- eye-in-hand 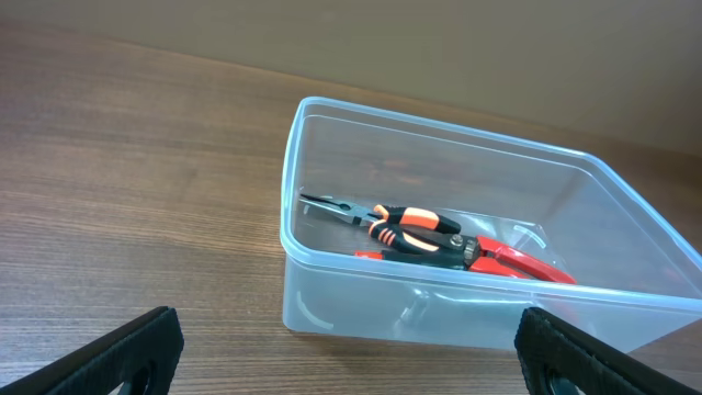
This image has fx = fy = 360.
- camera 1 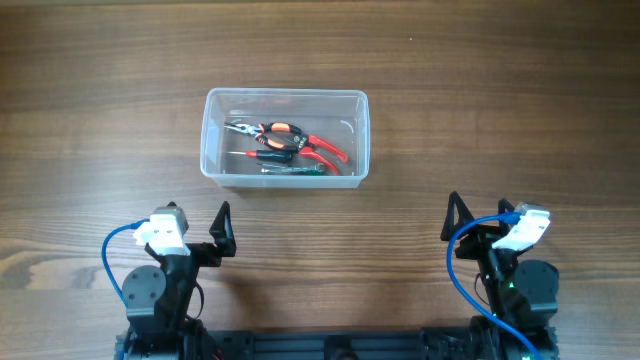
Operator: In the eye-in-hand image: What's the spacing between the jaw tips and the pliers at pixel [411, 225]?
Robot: The pliers at pixel [411, 225] is 271 mm away.
